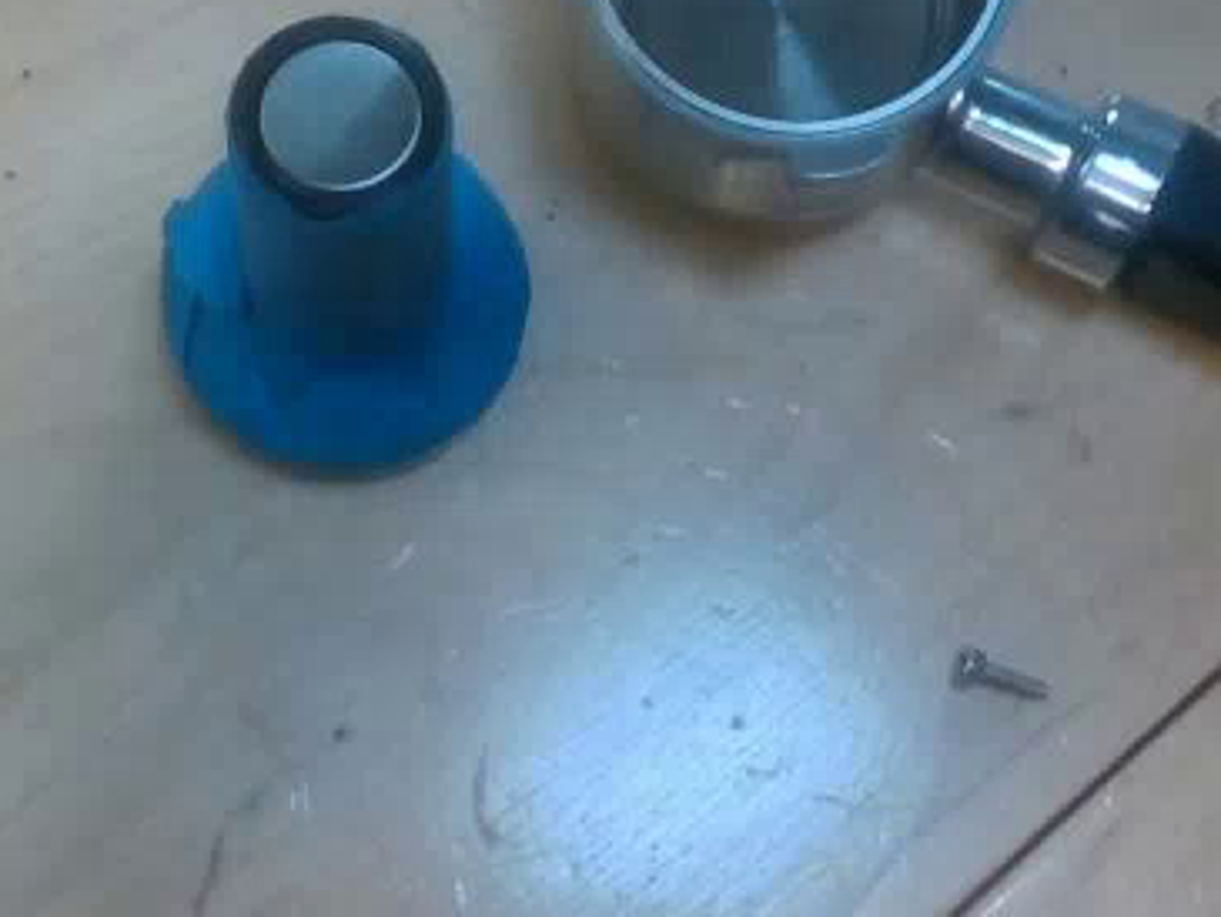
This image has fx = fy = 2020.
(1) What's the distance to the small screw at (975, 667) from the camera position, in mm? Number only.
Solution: 288
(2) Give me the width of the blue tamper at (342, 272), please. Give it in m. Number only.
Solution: 0.048
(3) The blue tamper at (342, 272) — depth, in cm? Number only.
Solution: 23.7
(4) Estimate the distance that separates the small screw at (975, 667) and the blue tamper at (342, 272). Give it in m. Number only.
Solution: 0.111
